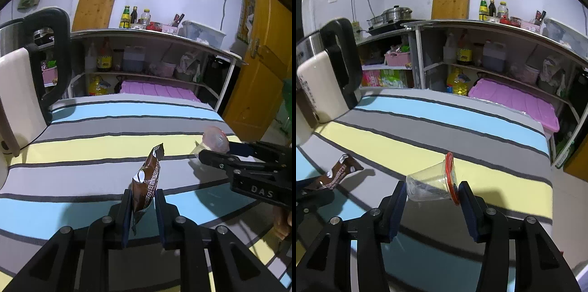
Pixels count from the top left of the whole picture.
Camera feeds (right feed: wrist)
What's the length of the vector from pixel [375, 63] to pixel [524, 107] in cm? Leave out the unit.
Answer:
118.7
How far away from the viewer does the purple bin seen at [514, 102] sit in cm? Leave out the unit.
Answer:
66.0
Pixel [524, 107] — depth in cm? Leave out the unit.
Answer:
63.3
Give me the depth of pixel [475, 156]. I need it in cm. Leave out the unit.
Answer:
17.1
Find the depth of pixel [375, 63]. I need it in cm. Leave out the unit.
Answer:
96.5
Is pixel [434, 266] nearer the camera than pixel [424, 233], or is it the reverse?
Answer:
pixel [434, 266]
